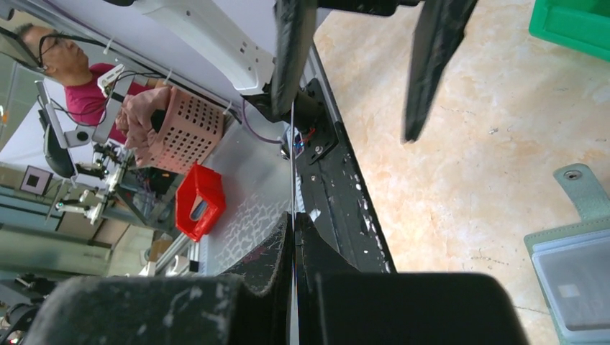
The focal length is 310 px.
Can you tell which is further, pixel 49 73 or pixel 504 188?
pixel 49 73

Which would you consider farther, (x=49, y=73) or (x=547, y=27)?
(x=49, y=73)

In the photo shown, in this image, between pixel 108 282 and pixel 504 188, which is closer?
pixel 108 282

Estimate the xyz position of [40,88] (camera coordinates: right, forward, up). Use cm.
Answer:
(-48.7, 56.5, 15.9)

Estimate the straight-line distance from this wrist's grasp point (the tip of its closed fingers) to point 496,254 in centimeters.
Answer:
22.8

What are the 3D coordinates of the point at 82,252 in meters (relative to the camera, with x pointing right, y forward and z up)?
(-3.141, 4.332, -1.100)

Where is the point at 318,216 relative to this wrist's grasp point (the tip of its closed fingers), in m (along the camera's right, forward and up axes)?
(0.024, 0.334, -0.045)

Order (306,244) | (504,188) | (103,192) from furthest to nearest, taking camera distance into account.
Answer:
(103,192), (504,188), (306,244)

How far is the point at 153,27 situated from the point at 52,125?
0.308 metres

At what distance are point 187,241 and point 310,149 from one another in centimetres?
50.3

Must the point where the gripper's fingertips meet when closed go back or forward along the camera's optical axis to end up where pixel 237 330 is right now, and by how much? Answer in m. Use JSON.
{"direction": "back", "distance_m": 0.112}

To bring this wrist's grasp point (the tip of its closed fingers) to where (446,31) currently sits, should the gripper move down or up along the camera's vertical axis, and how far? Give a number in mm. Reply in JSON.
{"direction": "up", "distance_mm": 65}

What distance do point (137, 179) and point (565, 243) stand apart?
3.410 meters

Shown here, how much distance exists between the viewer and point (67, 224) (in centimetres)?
419.3

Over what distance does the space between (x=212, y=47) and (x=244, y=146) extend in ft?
1.348

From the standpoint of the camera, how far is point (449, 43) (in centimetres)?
9.7

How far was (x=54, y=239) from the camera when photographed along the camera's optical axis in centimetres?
413.5

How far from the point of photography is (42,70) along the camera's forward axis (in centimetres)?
73.2

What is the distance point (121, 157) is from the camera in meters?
2.763

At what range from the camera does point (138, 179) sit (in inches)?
121.48

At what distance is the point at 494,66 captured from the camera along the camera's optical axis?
1.129 feet

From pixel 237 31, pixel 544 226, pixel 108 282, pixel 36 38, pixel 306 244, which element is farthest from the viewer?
pixel 36 38

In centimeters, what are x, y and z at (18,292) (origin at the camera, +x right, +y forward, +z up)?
(-66.5, 71.3, -27.2)

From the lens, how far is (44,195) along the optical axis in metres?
3.022

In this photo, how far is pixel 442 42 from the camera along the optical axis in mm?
97

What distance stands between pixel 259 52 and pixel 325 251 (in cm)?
42.5

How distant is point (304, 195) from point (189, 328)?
499mm
